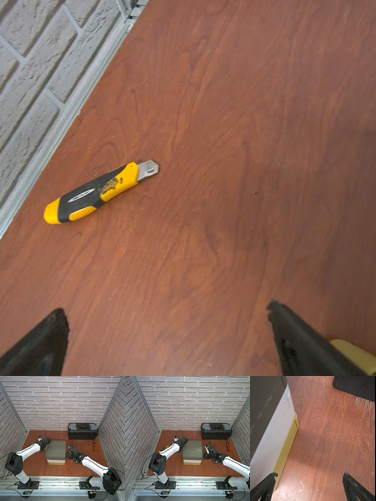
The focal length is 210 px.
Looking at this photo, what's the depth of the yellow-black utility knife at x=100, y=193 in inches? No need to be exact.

10 inches

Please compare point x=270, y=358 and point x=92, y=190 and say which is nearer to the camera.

point x=270, y=358

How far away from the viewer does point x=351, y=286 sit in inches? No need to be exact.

8 inches

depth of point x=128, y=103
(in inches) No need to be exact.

13 inches

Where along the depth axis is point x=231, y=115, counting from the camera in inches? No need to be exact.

11 inches

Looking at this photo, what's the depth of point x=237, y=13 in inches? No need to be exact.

14 inches

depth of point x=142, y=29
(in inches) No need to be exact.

15 inches

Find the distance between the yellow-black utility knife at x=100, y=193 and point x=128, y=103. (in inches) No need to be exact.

6 inches

